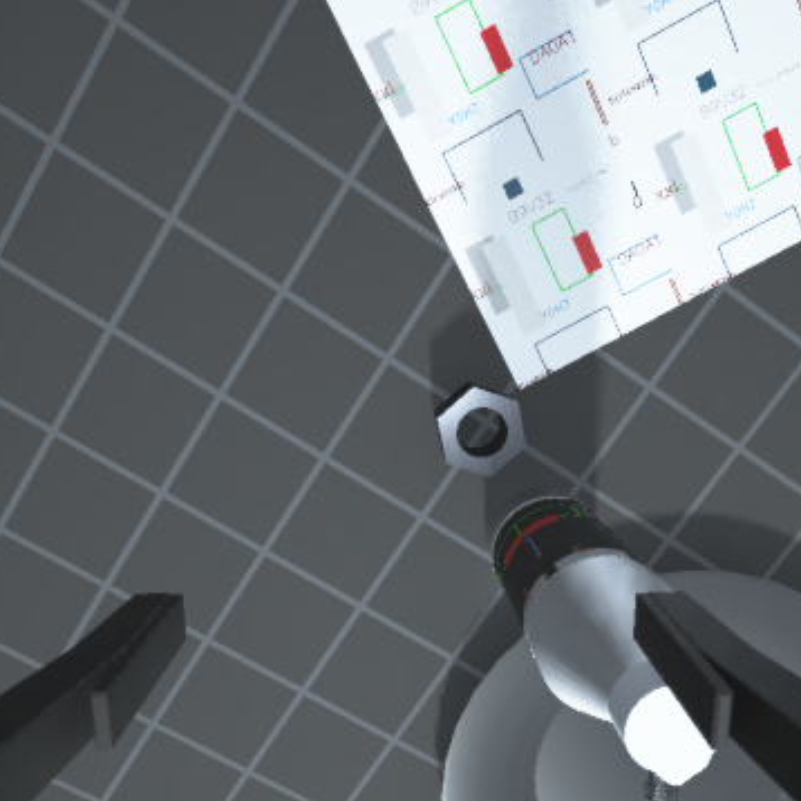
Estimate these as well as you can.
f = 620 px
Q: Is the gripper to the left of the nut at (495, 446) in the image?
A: yes
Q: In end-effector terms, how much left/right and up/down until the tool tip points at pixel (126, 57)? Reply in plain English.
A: Slide 12 cm to the left and 17 cm up.
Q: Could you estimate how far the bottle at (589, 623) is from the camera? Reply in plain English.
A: 21 cm from the camera.
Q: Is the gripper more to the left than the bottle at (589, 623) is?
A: yes
